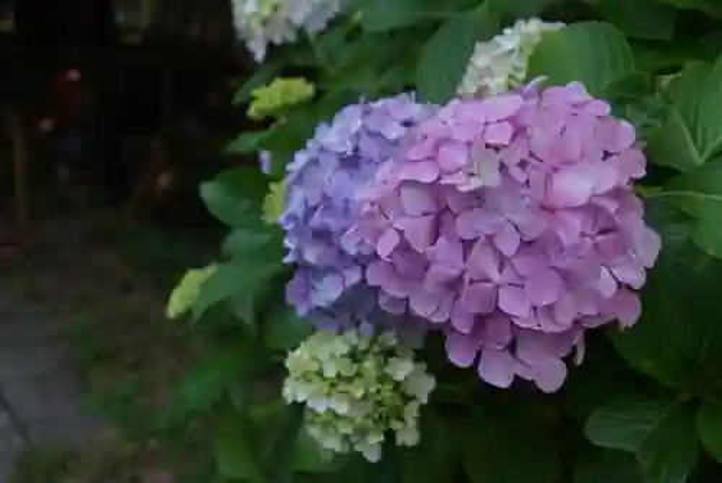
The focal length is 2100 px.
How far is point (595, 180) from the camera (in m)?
1.345
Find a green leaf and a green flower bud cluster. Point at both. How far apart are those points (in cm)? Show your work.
Green leaf: pixel (582, 57), depth ≈ 149.1 cm
Green flower bud cluster: pixel (358, 391), depth ≈ 148.1 cm
Difference across the image ≈ 28.4 cm
Depth difference = 149.1 - 148.1 = 1.0 cm
Distance = √(difference across the image² + depth difference²) = √(28.4² + 1.0²) = 28.4 cm
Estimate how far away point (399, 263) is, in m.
1.367
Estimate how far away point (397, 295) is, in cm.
137.6
